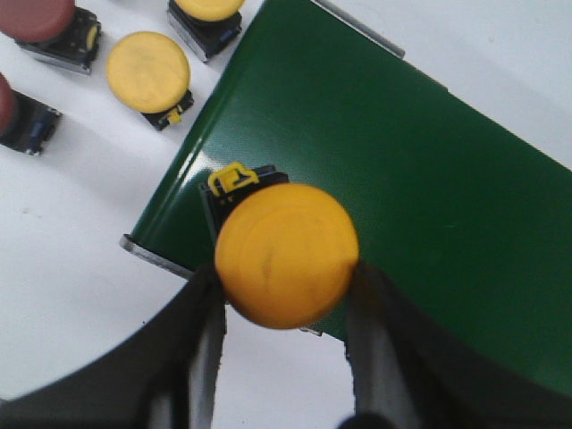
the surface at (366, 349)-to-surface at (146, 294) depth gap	185 mm
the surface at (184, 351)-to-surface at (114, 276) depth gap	205 mm
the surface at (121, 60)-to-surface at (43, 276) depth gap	66 mm
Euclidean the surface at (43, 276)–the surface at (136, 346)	232 mm
